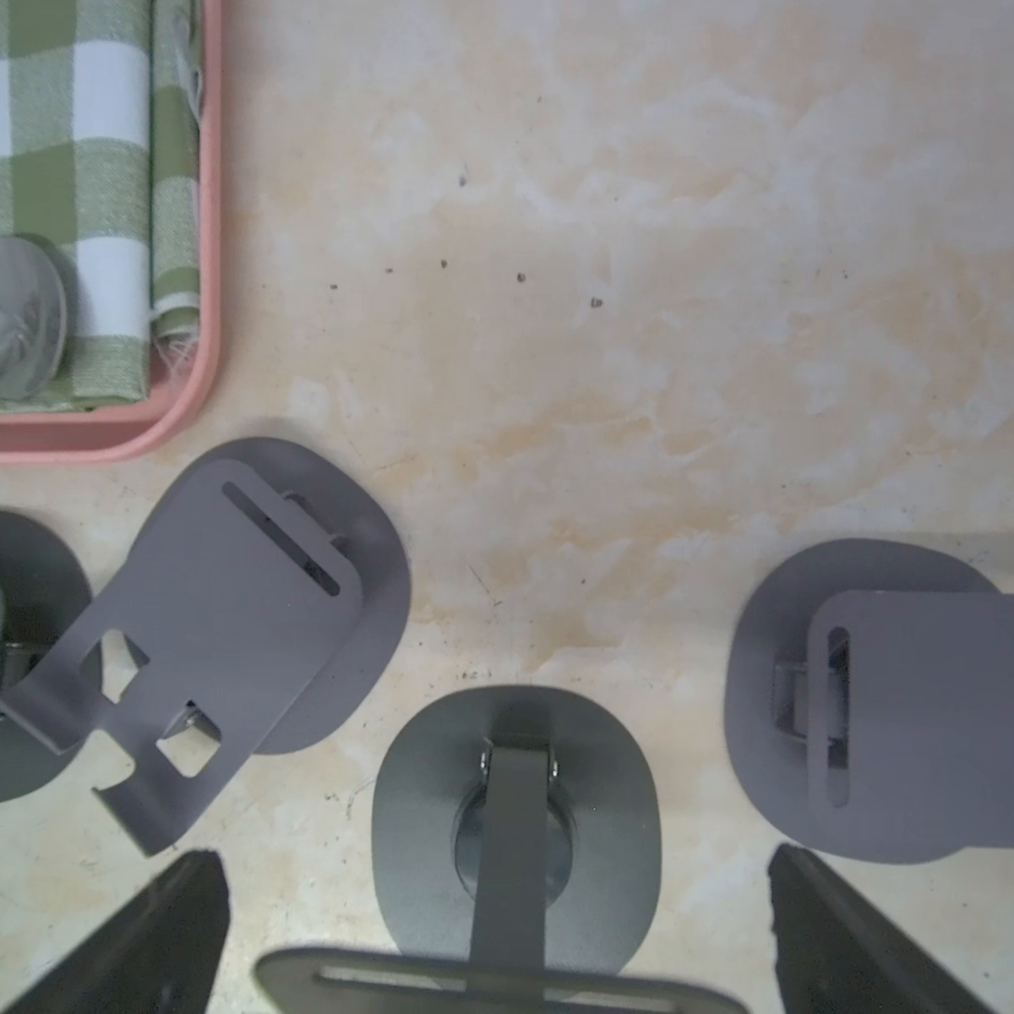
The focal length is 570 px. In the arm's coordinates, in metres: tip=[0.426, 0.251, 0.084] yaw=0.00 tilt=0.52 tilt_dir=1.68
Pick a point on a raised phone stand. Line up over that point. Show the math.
Raised phone stand: at (596, 789)
Where the gripper would land: (516, 754)
Gap right in the picture ≈ 0.023 m
Gap up in the picture ≈ -0.011 m
Picture right, in the arm's axes = (cos(yaw), sin(yaw)) = (cos(0.00), sin(0.00)) = (1.000, 0.000)
Picture up, in the arm's axes = (-sin(yaw), cos(yaw)) = (0.000, 1.000)
Move = gap right × picture right + gap up × picture up = 0.023 × (1.000, 0.000) + (-0.011) × (0.000, 1.000) = (0.023, -0.011) m
Goal = tip + move = (0.426, 0.251) + (0.023, -0.011) = (0.449, 0.240) m
Length of the move = √(0.023² + (-0.011)²) = 0.025 m
Already lined up (within 0.02 m)? 0.025 ≥ 0.02, so no
